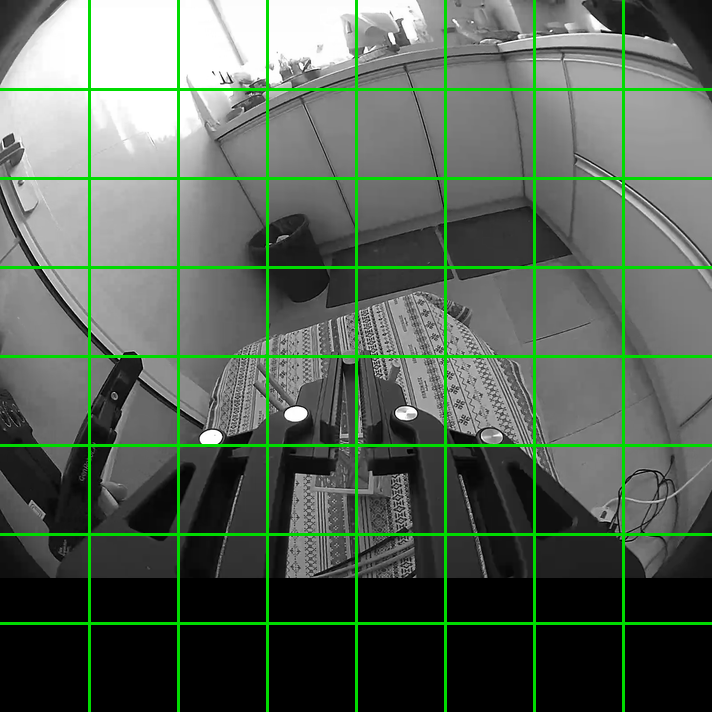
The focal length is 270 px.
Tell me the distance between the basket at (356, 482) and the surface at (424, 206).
~1065 mm
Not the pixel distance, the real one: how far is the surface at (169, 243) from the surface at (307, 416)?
~772 mm
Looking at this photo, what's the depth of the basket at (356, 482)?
~298 mm
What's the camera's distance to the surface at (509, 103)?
~736 mm
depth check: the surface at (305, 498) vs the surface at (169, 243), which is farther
the surface at (169, 243)
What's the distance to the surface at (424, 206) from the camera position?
~1104 mm
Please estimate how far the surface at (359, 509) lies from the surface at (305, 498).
~90 mm
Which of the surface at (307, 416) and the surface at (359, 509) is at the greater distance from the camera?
the surface at (359, 509)
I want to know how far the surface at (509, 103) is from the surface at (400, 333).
~991 mm
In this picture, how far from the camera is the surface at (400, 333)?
~506 mm
